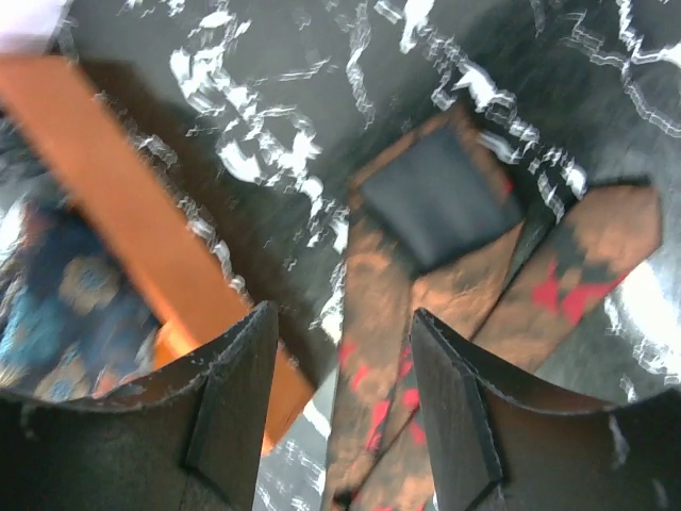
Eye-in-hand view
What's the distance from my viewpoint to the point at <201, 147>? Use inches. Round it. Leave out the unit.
9
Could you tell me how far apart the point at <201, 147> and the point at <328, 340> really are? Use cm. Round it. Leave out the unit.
13
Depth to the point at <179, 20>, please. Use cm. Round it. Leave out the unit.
21
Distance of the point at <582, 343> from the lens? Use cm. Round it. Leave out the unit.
19
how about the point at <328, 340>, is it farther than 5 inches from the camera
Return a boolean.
true
